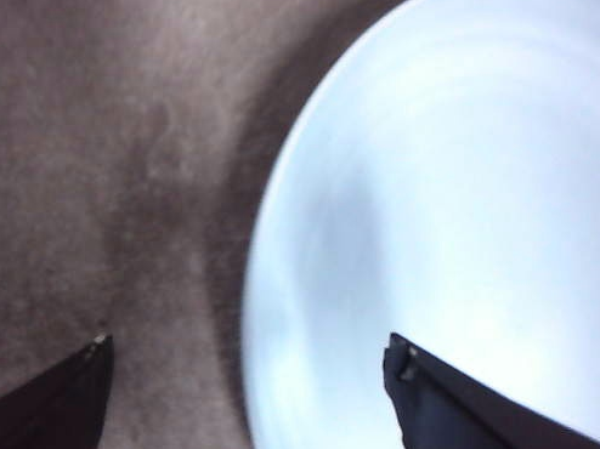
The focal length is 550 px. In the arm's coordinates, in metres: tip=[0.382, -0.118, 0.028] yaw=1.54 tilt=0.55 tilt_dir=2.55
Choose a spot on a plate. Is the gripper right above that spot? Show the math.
Plate: pixel (443, 208)
Going straight down, the gripper lands at: (239, 350)
Offset right in the picture ≈ 0.065 m
Offset up in the picture ≈ 0.040 m
Picture right, in the arm's axes = (cos(yaw), sin(yaw)) = (cos(1.54), sin(1.54)) = (0.031, 1.000)
Picture up, in the arm's axes = (-sin(yaw), cos(yaw)) = (-1.000, 0.031)
Move = offset right × picture right + offset up × picture up = 0.065 × (0.031, 1.000) + 0.040 × (-1.000, 0.031) = (-0.038, 0.066) m
New position = tip + move = (0.382, -0.118) + (-0.038, 0.066) = (0.344, -0.052) m
Distance to move = √((-0.038)² + 0.066²) = 0.076 m
Lined up (within 0.02 m)? 0.076 ≥ 0.02, so no
